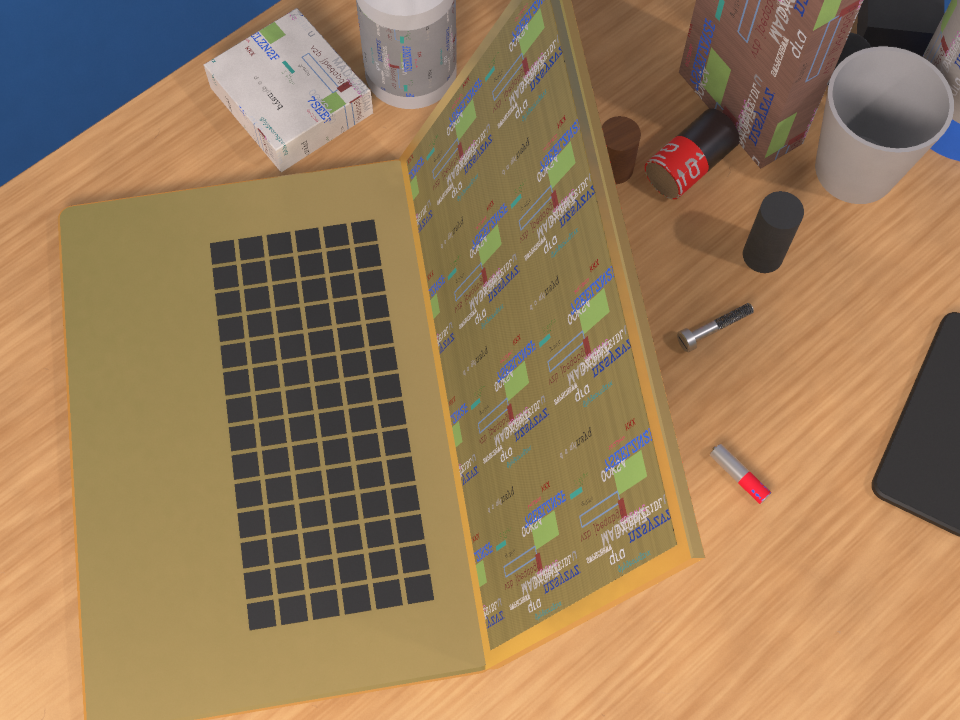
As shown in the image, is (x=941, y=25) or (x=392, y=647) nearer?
(x=392, y=647)

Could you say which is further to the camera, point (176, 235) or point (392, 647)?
point (176, 235)

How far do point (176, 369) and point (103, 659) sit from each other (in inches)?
7.36

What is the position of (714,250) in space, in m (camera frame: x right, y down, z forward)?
(0.159, -0.074, 0.916)

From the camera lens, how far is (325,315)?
2.889 feet

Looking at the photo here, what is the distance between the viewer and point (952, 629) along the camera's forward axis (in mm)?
815

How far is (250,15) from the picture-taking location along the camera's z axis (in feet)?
6.467

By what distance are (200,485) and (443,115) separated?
0.922 ft

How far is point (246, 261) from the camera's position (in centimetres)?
89.7

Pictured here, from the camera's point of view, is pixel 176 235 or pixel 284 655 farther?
pixel 176 235

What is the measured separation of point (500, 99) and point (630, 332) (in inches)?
7.93

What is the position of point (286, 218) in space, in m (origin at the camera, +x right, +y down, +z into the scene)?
(-0.131, -0.096, 0.910)

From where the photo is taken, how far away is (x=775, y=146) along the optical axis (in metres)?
0.921

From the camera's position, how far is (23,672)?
0.802m

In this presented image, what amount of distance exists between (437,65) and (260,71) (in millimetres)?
124

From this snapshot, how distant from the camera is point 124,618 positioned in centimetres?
80.3

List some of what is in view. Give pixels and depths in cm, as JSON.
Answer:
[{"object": "battery", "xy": [740, 473], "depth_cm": 84.3}, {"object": "laptop", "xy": [368, 408], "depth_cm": 85.5}]

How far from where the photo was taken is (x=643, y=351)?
0.660 metres
